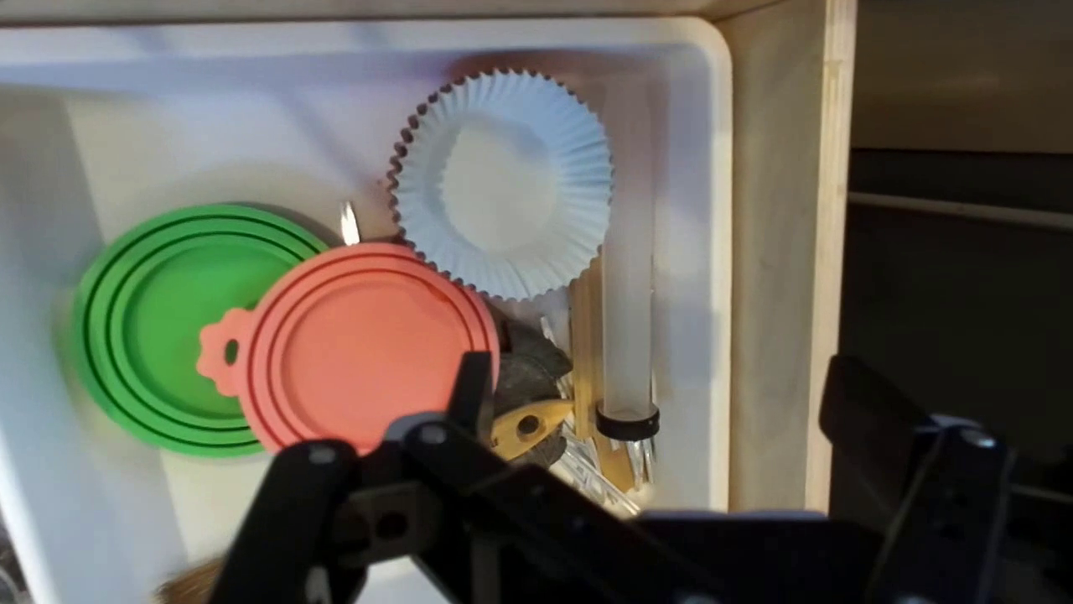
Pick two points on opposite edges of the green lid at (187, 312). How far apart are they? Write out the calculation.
Real span: about 8.7 cm
Endpoints: (145, 439), (223, 204)
Span in the image = sqrt((223 - 145)^2 + (439 - 204)^2) = 248 px
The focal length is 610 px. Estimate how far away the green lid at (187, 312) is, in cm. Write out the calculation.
Depth = focal length * real span / span in the image = 610 * 8.7 / 248 = 21.4 cm
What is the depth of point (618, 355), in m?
0.27
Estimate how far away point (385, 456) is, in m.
0.12
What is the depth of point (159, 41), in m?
0.17
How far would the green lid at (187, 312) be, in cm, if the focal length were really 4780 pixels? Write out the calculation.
Depth = focal length * real span / span in the image = 4780 * 8.7 / 248 = 167.7 cm
